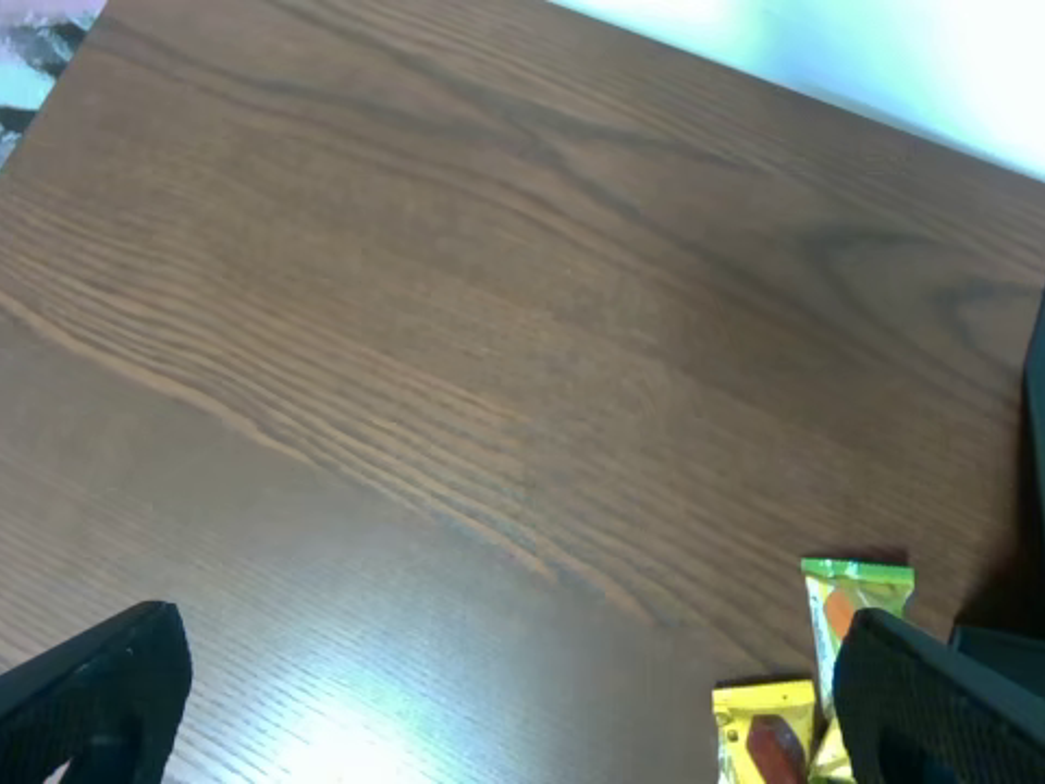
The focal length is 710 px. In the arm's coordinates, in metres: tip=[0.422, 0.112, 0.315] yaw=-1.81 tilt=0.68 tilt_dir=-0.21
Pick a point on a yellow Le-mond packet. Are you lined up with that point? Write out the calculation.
Yellow Le-mond packet: at (765, 715)
Going straight down, the gripper lands at: (516, 576)
Error right in the image ≈ 0.134 m
Error up in the image ≈ -0.072 m
Image right, in the arm's axes = (cos(yaw), sin(yaw)) = (cos(-1.81), sin(-1.81)) = (-0.237, -0.972)
Image up, in the arm's axes = (-sin(yaw), cos(yaw)) = (0.972, -0.237)
Move = error right * image right + error up * image up = 0.134 * (-0.237, -0.972) + (-0.072) * (0.972, -0.237) = (-0.102, -0.113) m
Target = tip + move = (0.422, 0.112) + (-0.102, -0.113) = (0.320, -0.001) m
Distance to move = sqrt((-0.102)^2 + (-0.113)^2) = 0.152 m
Lined up (within 0.02 m)? 0.152 >= 0.02, so no
